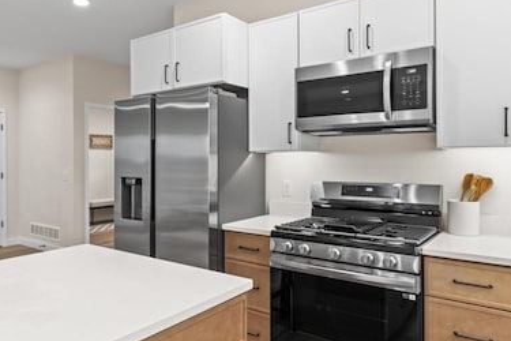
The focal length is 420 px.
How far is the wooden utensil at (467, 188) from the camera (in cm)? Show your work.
Endpoints: (469, 172), (463, 201)
Real span ≈ 16.4 cm
Apparent span = √((469 - 463)² + (201 - 172)²) = 30 px
Depth = focal length · real span / apparent span = 420 · 16.4 / 30 = 229.6 cm
